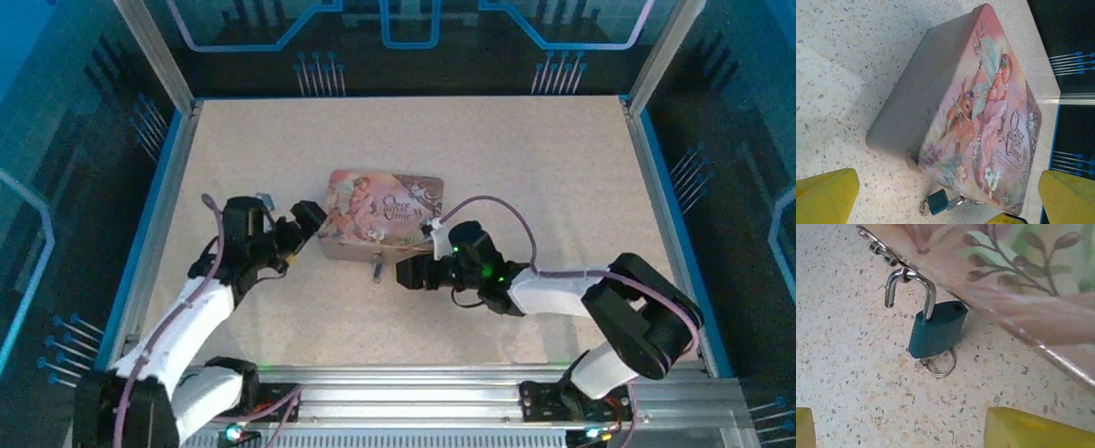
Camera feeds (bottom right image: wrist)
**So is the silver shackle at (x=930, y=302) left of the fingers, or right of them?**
Right

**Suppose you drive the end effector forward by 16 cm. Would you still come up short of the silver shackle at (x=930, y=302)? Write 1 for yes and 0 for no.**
0

